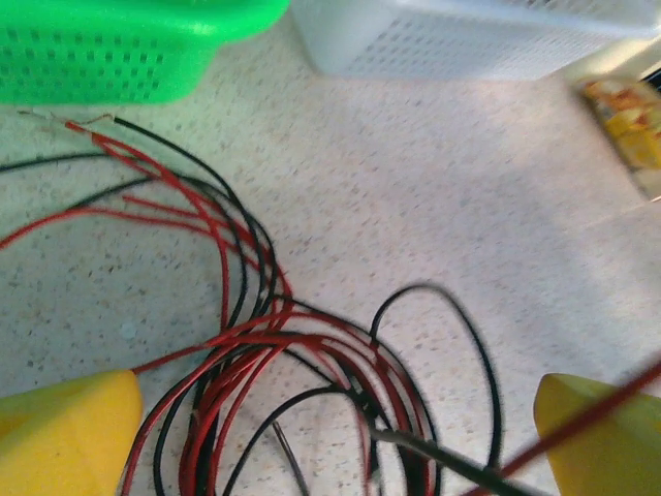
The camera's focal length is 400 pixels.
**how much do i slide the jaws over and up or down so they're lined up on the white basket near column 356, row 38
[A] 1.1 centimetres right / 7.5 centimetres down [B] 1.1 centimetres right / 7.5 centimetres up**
B

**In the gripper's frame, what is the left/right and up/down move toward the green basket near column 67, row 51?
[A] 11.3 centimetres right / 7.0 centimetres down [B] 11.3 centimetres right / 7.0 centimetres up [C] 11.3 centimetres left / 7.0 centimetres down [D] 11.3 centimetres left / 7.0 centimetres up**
D

